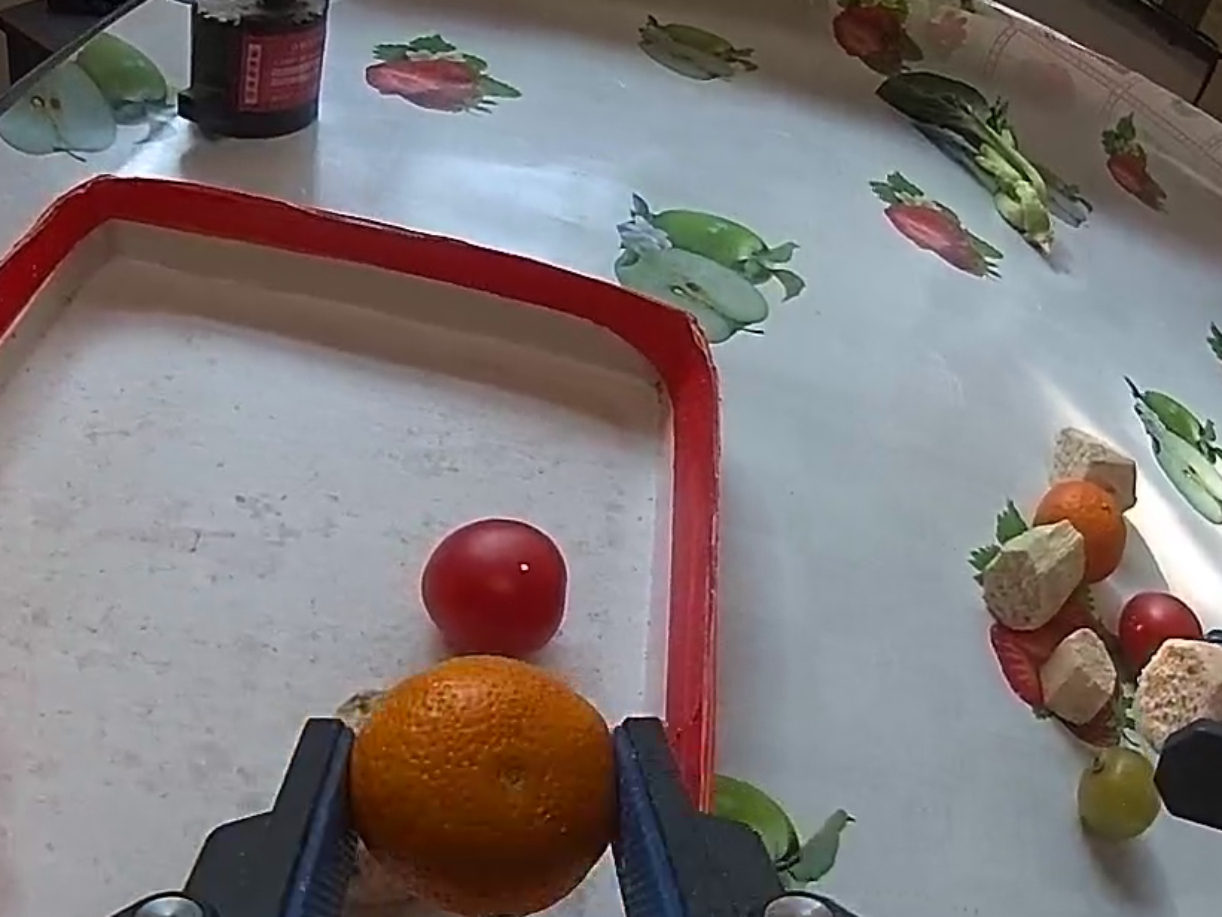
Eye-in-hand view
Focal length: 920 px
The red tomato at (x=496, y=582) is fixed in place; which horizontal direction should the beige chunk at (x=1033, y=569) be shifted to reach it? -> Left.
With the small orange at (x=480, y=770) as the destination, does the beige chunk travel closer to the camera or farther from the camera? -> Closer.
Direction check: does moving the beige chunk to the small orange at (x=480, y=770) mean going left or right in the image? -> Left.
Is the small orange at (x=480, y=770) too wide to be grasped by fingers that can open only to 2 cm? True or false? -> True.
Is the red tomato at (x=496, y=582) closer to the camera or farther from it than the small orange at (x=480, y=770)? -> Farther.
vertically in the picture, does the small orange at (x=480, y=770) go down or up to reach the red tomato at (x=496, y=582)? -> Up.
